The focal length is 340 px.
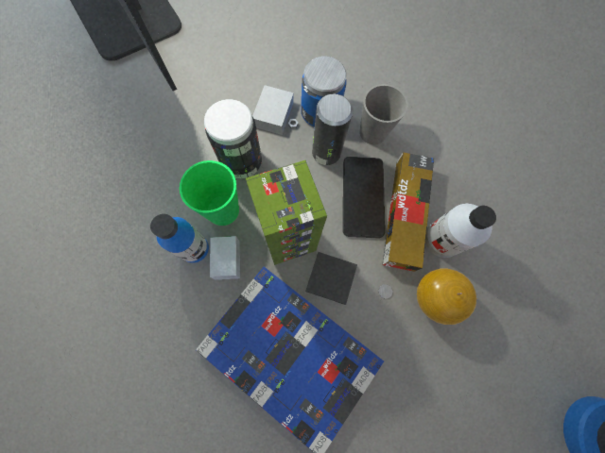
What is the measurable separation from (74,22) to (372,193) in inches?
27.08

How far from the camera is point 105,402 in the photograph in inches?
19.33

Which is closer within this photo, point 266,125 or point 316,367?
point 316,367

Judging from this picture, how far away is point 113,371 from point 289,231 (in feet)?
1.19

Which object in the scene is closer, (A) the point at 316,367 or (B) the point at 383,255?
(A) the point at 316,367

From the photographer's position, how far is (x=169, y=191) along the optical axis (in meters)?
0.58

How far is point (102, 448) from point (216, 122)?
0.49m

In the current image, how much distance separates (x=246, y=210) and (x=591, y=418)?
0.59 m

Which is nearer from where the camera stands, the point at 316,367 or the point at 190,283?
the point at 316,367

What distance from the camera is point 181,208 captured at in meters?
0.57

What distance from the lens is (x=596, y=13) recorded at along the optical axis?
718 mm

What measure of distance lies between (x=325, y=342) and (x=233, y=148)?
316mm

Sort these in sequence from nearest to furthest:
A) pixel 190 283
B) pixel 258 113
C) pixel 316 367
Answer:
1. pixel 316 367
2. pixel 190 283
3. pixel 258 113

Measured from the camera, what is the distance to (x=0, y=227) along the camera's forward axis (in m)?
0.56

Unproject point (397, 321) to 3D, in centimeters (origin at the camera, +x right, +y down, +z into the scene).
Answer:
(15.1, 15.1, 53.3)

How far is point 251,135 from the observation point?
0.49m

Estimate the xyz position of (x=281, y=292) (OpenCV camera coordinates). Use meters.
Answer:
(-0.033, 0.101, 0.519)

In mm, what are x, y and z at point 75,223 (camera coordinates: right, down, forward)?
(-381, -6, 563)

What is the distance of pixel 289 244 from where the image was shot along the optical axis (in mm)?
447

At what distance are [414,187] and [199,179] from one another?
344 millimetres

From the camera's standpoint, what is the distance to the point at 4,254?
54.6 centimetres

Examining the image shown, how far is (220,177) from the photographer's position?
1.711 feet

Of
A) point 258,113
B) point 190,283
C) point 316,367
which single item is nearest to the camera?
point 316,367
